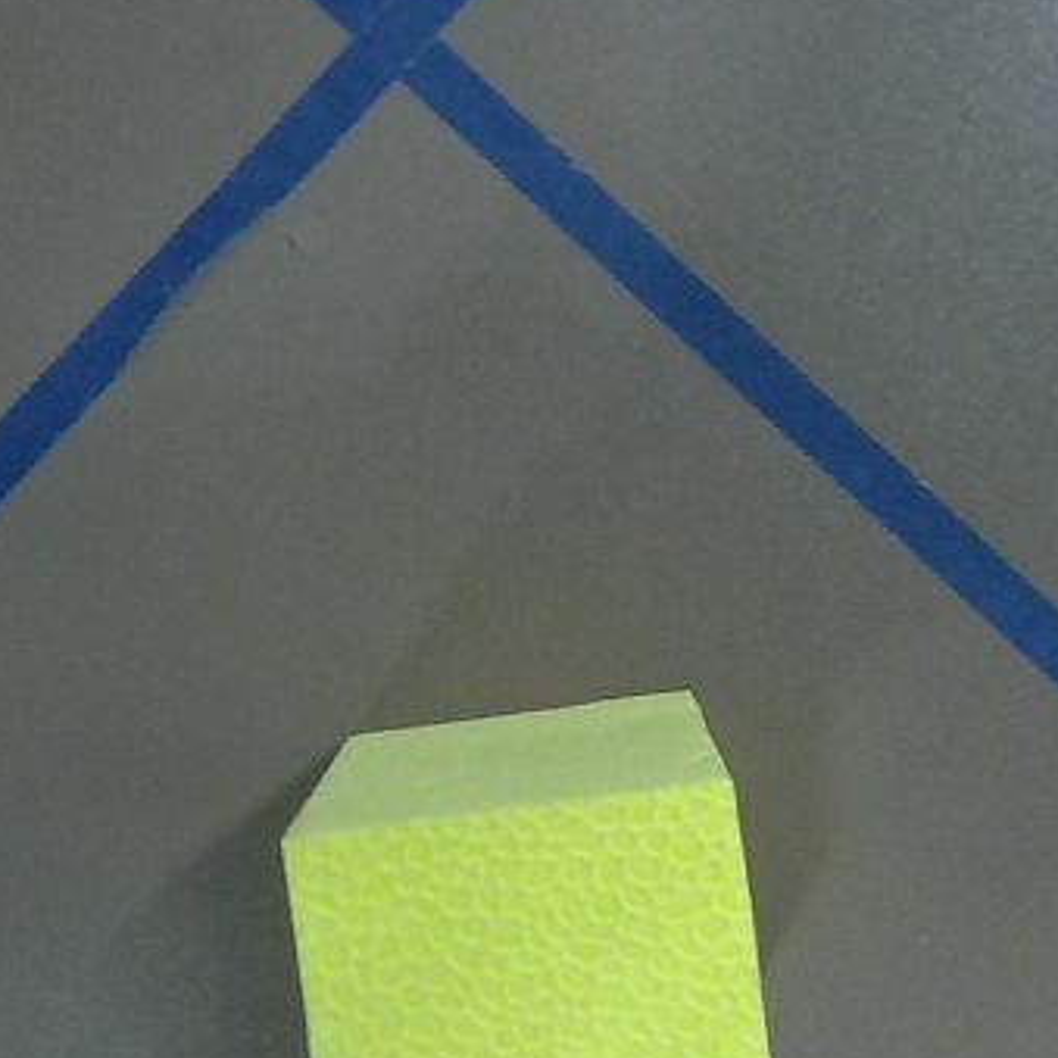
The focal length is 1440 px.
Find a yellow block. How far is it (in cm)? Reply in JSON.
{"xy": [525, 931], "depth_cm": 18.9}
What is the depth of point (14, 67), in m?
0.244
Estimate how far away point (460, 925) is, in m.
0.189
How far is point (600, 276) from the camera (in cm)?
24.7
